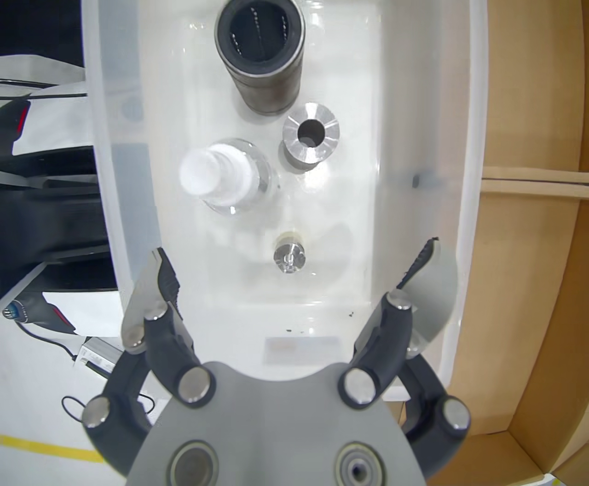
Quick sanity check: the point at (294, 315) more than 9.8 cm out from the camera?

yes

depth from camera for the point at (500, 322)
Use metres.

I'd say 0.223 m.

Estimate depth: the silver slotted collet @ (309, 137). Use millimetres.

Maybe 158 mm.

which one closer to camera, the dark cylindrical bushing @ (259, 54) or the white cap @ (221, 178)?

the white cap

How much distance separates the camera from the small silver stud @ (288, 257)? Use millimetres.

About 176 mm.

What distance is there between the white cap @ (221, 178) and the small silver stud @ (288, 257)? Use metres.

The distance is about 0.113 m.

